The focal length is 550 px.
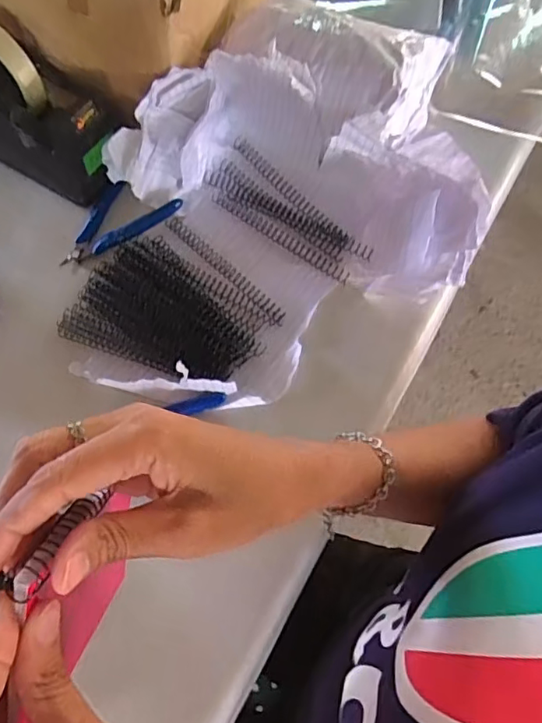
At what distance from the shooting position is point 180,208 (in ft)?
1.718

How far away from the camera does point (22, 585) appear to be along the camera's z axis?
0.607 feet

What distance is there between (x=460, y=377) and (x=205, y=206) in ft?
3.129

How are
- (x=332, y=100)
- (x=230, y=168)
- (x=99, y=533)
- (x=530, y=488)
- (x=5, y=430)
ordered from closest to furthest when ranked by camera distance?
(x=99, y=533), (x=530, y=488), (x=5, y=430), (x=332, y=100), (x=230, y=168)

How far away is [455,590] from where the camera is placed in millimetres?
294

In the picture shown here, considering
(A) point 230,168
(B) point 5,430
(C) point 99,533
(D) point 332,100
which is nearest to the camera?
(C) point 99,533

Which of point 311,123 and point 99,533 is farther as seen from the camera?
point 311,123

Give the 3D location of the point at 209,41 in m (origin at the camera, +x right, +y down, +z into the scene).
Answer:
(-0.061, -0.294, 0.510)

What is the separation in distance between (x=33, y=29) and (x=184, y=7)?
147 mm

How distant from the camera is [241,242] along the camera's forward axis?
1.695 ft

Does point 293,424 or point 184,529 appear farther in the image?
point 293,424

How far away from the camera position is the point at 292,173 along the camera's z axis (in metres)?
0.532

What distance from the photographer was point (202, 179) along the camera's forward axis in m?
0.541

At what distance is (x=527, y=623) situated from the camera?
24.5 centimetres

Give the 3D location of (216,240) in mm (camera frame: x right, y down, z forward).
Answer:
(-56, -113, 514)

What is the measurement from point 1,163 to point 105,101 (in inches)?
5.01

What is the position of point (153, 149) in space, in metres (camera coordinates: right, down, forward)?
(-0.112, -0.194, 0.496)

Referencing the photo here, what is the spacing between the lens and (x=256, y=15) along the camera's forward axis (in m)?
0.503

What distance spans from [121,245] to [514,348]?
1.104 metres

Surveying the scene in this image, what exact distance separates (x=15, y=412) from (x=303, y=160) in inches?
13.64

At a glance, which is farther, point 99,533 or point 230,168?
point 230,168

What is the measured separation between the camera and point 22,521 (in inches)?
7.44

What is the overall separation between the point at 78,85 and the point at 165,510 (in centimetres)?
47.1
